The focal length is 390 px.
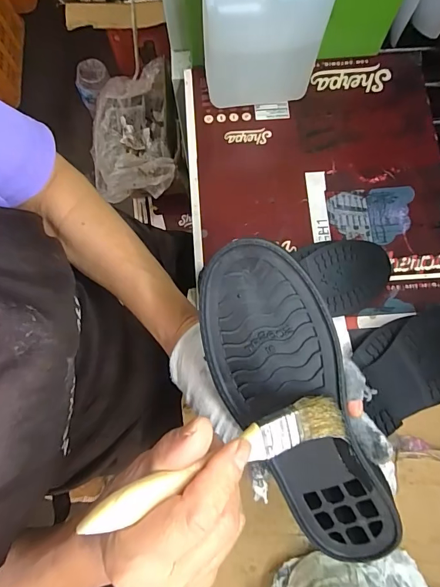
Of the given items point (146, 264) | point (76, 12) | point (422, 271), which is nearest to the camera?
point (146, 264)

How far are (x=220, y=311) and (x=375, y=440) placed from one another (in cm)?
12.0

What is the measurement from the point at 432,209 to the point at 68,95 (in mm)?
1862

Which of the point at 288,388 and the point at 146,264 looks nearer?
the point at 288,388

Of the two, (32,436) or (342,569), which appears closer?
(32,436)

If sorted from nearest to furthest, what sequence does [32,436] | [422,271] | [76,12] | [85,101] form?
[32,436] < [422,271] < [76,12] < [85,101]

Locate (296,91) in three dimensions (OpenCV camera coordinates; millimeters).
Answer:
(99, -260, 496)

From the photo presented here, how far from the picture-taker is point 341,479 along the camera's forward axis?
245mm

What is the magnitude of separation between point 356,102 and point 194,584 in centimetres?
55.9

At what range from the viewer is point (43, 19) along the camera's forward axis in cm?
164.0

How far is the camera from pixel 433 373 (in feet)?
1.307

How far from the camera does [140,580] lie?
18.2 cm

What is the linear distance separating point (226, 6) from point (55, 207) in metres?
0.260

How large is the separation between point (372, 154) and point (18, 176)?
423 millimetres

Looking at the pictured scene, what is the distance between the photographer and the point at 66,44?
1693 millimetres

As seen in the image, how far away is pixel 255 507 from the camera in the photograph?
40.8 cm

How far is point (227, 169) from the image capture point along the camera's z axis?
0.514m

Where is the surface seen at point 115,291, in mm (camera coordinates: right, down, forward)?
(-88, -2, 332)

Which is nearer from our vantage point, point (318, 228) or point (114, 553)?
point (114, 553)

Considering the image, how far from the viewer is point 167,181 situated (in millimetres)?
1127

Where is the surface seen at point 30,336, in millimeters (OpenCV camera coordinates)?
(-101, 23, 209)

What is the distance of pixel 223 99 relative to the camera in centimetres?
49.8

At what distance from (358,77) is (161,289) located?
435mm
